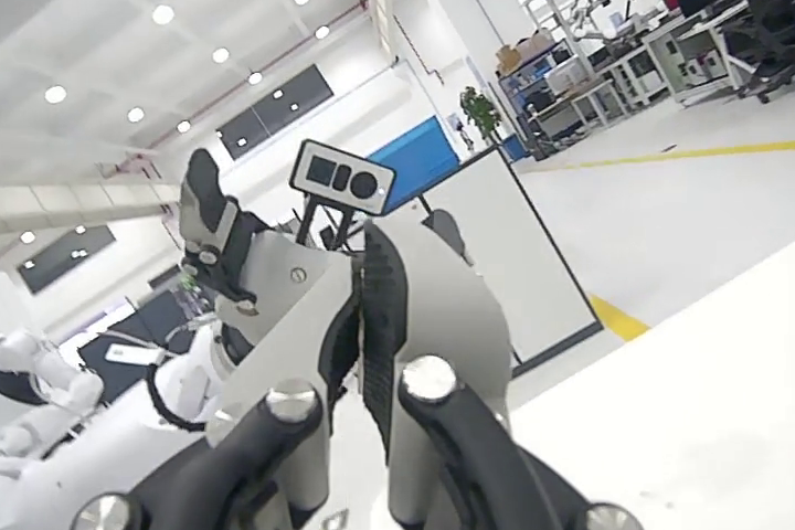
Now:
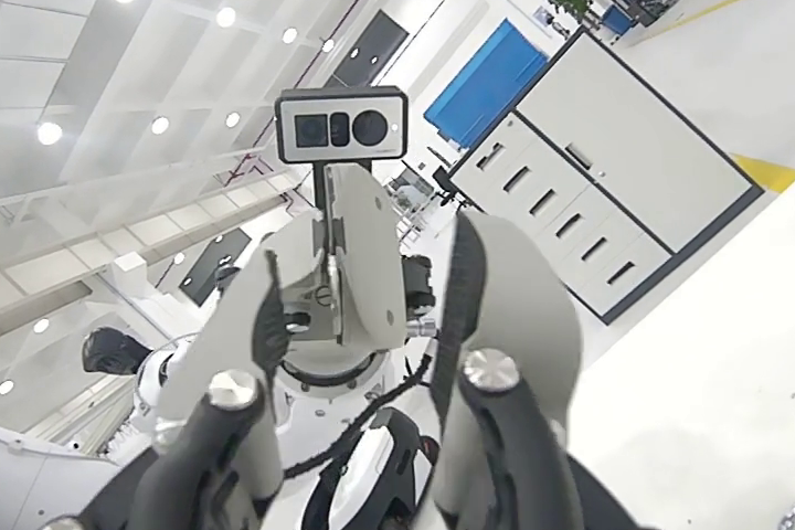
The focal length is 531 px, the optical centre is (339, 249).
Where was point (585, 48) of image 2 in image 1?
[494, 162]
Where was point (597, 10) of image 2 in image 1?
[501, 133]
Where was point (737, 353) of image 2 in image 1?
[595, 452]
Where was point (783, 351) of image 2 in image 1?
[634, 457]
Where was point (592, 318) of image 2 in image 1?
hidden
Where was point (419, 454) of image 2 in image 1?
hidden
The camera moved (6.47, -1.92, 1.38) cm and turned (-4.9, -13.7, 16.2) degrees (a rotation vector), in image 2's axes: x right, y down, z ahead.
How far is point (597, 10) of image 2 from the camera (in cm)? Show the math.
Match in image 1: (501, 133)
Lens distortion: small
With the camera's turn undone = (501, 133) rotated by (4.9, 13.7, -16.2) degrees = (606, 4)
Parallax in x = 606 - 597 = 9 px, too small to triangulate
Depth by eye ≈ 617.3 cm
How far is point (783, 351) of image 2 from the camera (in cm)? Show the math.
Match in image 1: (634, 457)
Lens distortion: too large to triangulate
Depth by eye ≈ 33.0 cm
